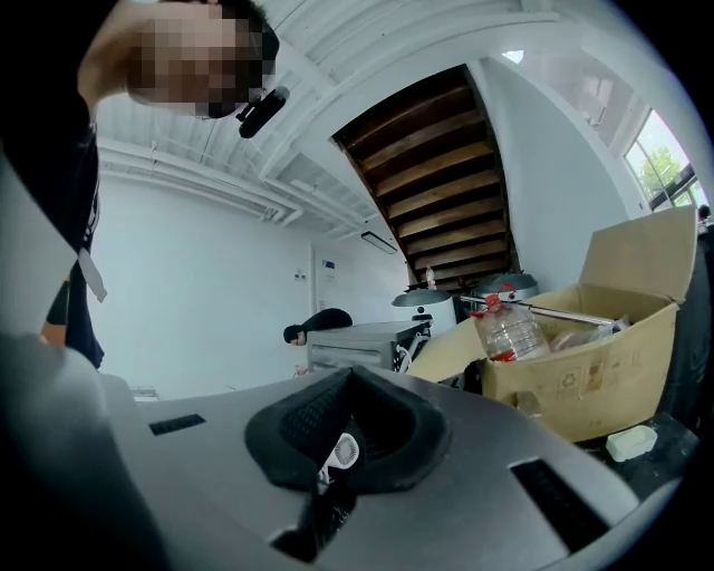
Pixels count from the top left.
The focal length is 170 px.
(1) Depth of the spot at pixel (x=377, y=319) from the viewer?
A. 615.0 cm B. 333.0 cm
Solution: B.
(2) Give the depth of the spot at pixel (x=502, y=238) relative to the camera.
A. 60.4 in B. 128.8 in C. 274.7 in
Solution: A.
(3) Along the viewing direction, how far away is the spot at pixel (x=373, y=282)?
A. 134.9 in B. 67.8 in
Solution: A.
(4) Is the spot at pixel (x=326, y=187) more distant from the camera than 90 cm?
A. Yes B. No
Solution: A.
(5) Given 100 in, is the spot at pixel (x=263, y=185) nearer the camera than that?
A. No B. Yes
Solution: B.
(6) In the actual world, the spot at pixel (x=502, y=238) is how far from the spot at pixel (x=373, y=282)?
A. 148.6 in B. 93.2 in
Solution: B.
